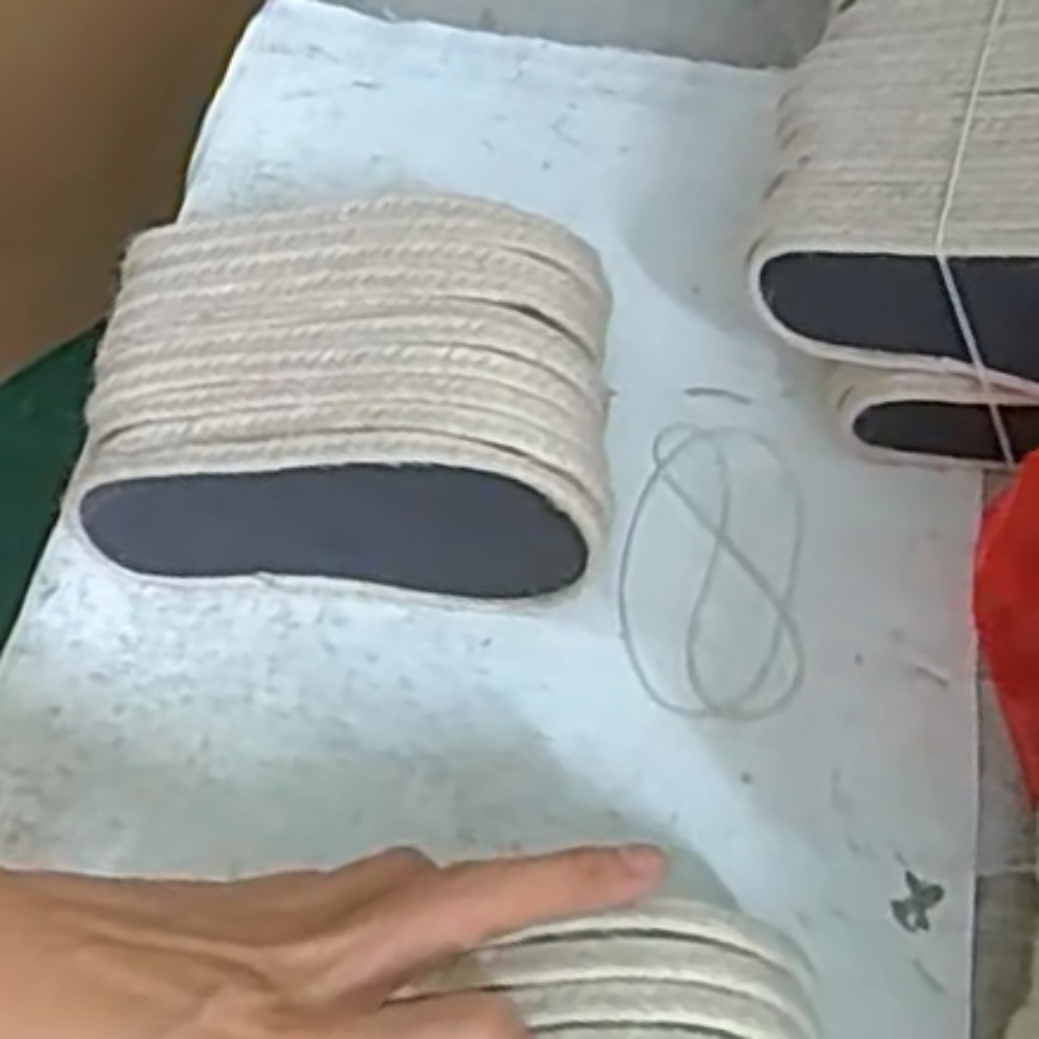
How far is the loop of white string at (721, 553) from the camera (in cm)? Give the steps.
Edge pixels: (712, 421), (715, 723)
Physical size ≈ 10.5 cm
Size in the image = √((715 - 712)² + (723 - 421)²) = 302 px
Focal length ≈ 1450 px
Distance = focal length · physical size / size in the image = 1450 · 10.5 / 302 = 50.4 cm
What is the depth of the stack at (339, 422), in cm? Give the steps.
Edge pixels: (85, 405), (605, 401)
Physical size ≈ 17.8 cm
Size in the image = √((605 - 85)² + (405 - 401)²) = 520 px
Distance = focal length · physical size / size in the image = 1450 · 17.8 / 520 = 49.6 cm
